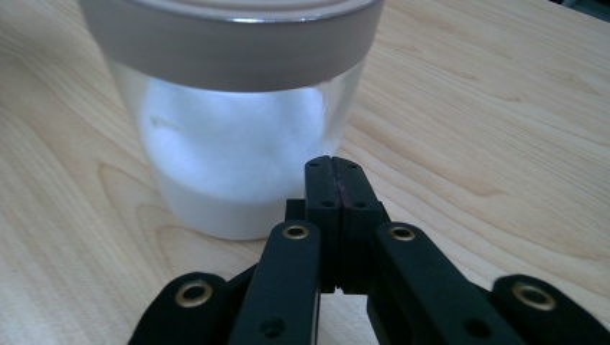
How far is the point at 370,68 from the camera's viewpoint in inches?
8.66

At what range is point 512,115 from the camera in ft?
0.676

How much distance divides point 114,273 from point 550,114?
0.269 m

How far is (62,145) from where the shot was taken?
0.147 metres

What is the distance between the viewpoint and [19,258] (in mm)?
113

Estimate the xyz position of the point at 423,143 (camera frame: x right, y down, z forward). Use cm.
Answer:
(6.8, -1.7, 17.8)

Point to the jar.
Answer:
(236,144)

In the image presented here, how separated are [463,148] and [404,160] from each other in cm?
4.0

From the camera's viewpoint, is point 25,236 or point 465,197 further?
point 465,197

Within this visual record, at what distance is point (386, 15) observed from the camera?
27.7cm

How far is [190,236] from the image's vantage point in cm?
12.6

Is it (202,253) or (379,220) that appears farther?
(202,253)

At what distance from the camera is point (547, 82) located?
238 mm

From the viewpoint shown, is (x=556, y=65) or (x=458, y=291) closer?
(x=458, y=291)

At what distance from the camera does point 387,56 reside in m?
0.232

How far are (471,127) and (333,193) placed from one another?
0.485 feet

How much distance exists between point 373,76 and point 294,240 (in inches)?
6.79

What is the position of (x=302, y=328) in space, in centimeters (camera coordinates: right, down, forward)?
(0.0, 2.4, 4.8)
